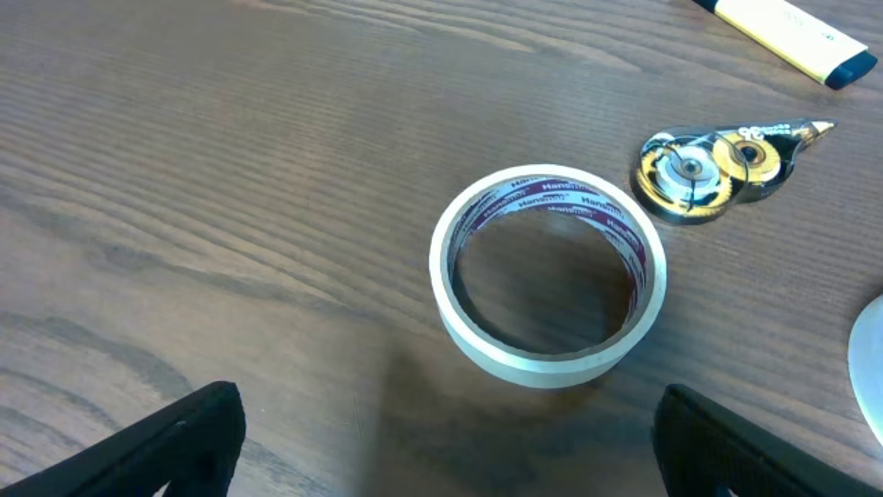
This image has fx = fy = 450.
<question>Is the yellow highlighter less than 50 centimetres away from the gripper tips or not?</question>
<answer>Yes.</answer>
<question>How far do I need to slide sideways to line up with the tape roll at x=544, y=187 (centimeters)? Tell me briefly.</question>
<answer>For the tape roll at x=544, y=187: 4.4 centimetres to the right.</answer>
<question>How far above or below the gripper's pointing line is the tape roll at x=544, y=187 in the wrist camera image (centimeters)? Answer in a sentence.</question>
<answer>Move 1.0 centimetres up.</answer>
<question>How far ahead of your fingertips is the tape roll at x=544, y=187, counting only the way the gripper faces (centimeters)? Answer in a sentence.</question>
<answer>I'd say 11.9 centimetres.</answer>
